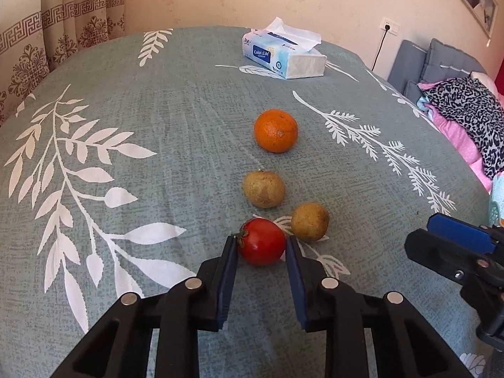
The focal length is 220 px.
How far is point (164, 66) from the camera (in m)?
0.278
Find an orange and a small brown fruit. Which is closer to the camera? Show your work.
Orange: at (276, 131), depth ≈ 17.6 cm
Small brown fruit: at (309, 219), depth ≈ 13.3 cm
Depths: 13.3 < 17.6
Closer to the camera: small brown fruit
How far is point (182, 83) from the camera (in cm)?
24.6
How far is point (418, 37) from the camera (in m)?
1.013
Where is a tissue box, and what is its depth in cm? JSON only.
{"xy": [280, 54], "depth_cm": 27.6}
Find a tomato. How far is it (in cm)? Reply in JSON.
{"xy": [260, 238], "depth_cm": 11.3}
